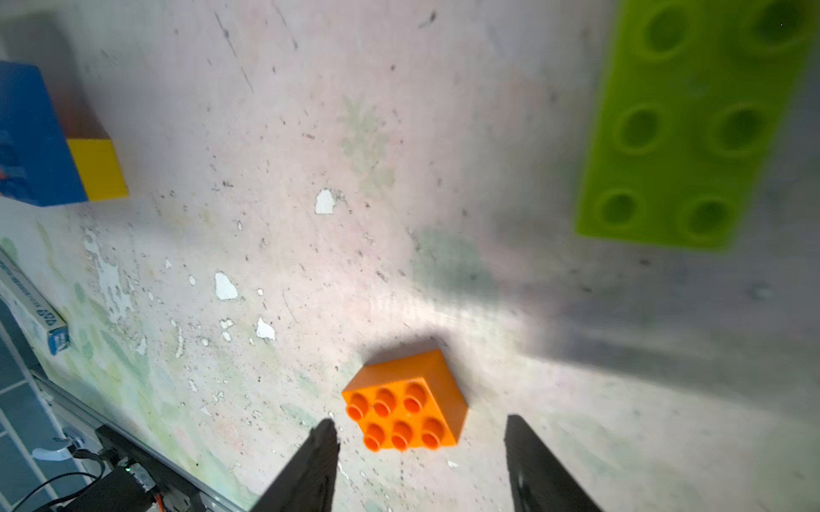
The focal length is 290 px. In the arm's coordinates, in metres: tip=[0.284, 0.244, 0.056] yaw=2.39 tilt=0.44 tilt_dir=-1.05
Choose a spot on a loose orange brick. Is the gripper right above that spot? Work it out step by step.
Loose orange brick: at (405, 400)
Spot straight below the gripper: (441, 375)
Gap right in the picture ≈ -0.012 m
Gap up in the picture ≈ -0.010 m
Picture right, in the arm's axes = (cos(yaw), sin(yaw)) = (cos(2.39), sin(2.39)) = (-0.731, 0.683)
Picture up, in the arm's axes = (-sin(yaw), cos(yaw)) = (-0.683, -0.731)
Move = gap right * picture right + gap up * picture up = -0.012 * (-0.731, 0.683) + (-0.010) * (-0.683, -0.731) = (0.016, -0.001) m
Goal = tip + move = (0.284, 0.244) + (0.016, -0.001) = (0.300, 0.243) m
Distance to move = sqrt(0.016^2 + (-0.001)^2) = 0.016 m
Lined up (within 0.02 m)? 0.016 < 0.02, so yes
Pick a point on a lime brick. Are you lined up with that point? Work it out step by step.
Lime brick: at (692, 124)
Spot straight below the gripper: (441, 375)
Gap right in the picture ≈ 0.055 m
Gap up in the picture ≈ 0.086 m
Picture right, in the arm's axes = (cos(yaw), sin(yaw)) = (cos(2.39), sin(2.39)) = (-0.731, 0.683)
Picture up, in the arm's axes = (-sin(yaw), cos(yaw)) = (-0.683, -0.731)
Move = gap right * picture right + gap up * picture up = 0.055 * (-0.731, 0.683) + 0.086 * (-0.683, -0.731) = (-0.099, -0.025) m
Goal = tip + move = (0.284, 0.244) + (-0.099, -0.025) = (0.185, 0.219) m
Distance to move = sqrt((-0.099)^2 + (-0.025)^2) = 0.102 m
Lined up (within 0.02 m)? 0.102 >= 0.02, so no
